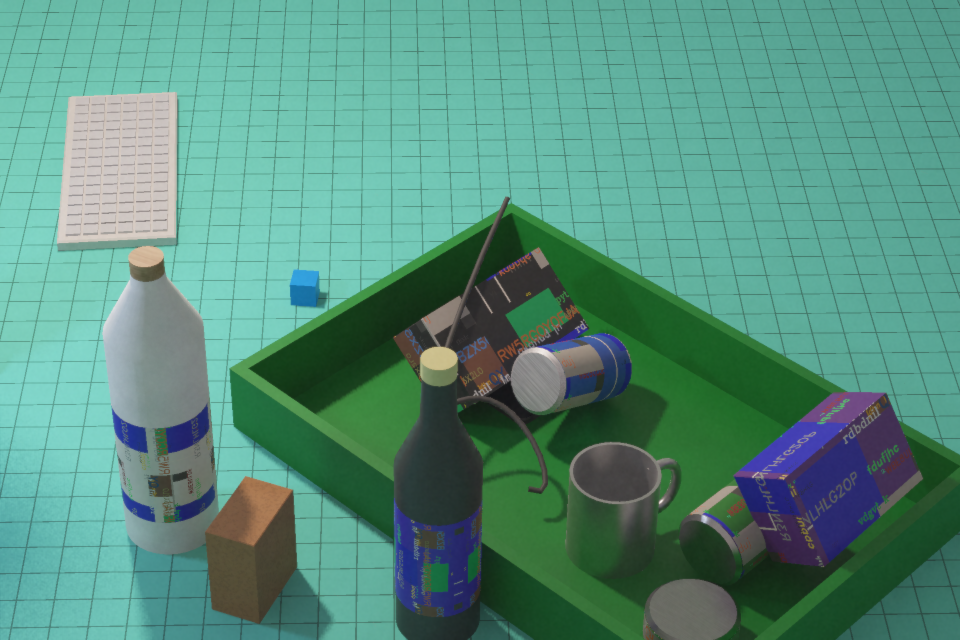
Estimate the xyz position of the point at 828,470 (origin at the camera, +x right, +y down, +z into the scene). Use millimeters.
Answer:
(309, 133, 1877)

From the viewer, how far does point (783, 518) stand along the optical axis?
1.878 m

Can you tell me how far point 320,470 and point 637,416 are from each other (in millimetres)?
330

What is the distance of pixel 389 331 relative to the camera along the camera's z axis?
7.249 ft

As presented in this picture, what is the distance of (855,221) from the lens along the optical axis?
2.404 meters

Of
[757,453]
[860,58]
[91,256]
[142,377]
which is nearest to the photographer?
[142,377]

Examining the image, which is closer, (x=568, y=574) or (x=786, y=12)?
(x=568, y=574)

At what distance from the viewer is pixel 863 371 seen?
219.2cm

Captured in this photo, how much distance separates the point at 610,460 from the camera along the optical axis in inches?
77.28

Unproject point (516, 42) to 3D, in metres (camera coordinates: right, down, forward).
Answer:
(0.047, -0.354, 2.703)

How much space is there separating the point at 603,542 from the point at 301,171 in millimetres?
736

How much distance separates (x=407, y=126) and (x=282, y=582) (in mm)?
783

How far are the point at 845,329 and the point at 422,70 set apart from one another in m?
0.689

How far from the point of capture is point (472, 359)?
2077 mm

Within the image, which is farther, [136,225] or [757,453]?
[136,225]

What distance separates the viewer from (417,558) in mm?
1814

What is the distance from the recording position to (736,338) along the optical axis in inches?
83.14
